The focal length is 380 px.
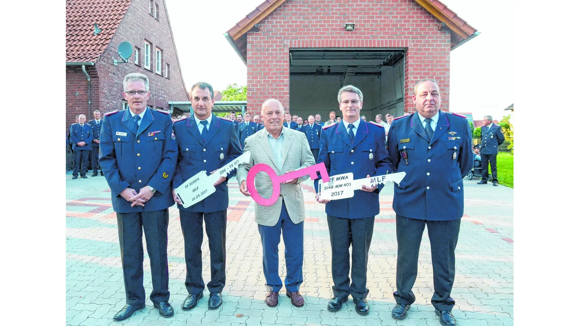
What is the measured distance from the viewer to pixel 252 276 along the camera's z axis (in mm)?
4684

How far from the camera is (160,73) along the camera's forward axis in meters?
23.9

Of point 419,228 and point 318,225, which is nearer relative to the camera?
point 419,228

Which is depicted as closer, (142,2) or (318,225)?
(318,225)

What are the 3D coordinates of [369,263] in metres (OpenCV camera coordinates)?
(1.08, 1.34, 5.13)

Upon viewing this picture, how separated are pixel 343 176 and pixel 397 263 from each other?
1.03 m

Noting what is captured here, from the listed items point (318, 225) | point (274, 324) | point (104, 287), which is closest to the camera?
point (274, 324)

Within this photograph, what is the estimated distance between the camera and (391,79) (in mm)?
17641

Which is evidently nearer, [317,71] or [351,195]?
[351,195]

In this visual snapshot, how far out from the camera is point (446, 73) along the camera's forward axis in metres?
11.0

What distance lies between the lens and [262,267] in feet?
16.2

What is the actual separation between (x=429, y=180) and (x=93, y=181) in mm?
12592

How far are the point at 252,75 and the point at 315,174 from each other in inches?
310

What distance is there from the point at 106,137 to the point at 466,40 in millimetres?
10813

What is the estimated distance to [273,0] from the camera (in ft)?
34.8

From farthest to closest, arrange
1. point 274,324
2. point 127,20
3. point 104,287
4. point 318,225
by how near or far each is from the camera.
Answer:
1. point 127,20
2. point 318,225
3. point 104,287
4. point 274,324

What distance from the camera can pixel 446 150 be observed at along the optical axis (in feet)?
11.4

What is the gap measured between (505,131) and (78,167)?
49159 mm

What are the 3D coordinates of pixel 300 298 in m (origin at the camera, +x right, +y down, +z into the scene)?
(0.11, 1.37, 3.88)

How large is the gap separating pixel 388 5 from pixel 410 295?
940cm

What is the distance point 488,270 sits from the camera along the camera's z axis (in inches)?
191

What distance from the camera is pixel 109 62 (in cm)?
1755

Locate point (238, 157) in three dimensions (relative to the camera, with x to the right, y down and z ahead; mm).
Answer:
(-496, -51, 3727)
